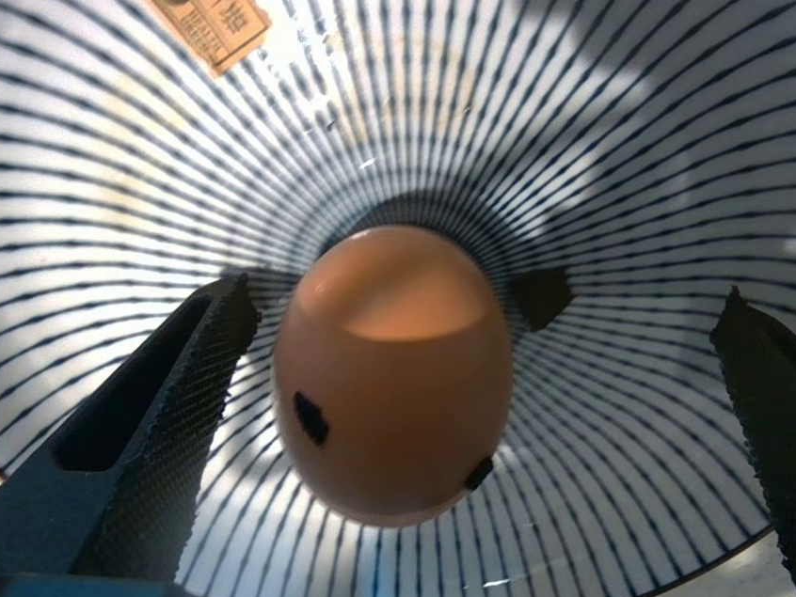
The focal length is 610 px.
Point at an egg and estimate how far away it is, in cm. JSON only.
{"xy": [393, 377], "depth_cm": 9.6}
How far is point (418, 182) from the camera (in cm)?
12.0
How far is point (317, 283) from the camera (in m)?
0.100
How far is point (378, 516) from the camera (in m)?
0.109
